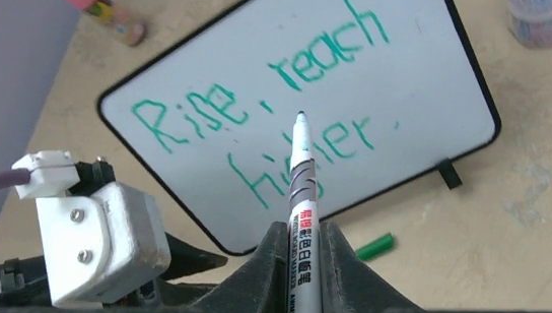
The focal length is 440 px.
For this image, determine the depth of point (69, 230). Reply in plain English.

Looks like 193 millimeters.

Give me the depth of point (145, 230). Reply in plain English.

Approximately 197 millimeters.

Which is at a greater distance from the camera, point (443, 271) or point (53, 82)? Reply in plain English.

I'd go with point (53, 82).

Looking at this photo, what's the depth of point (266, 74)? Reply in plain English.

The camera is 362 millimeters from point (266, 74).

Where along the depth axis is point (7, 0), counting from the camera? Reply in plain English.

The depth is 749 millimeters.

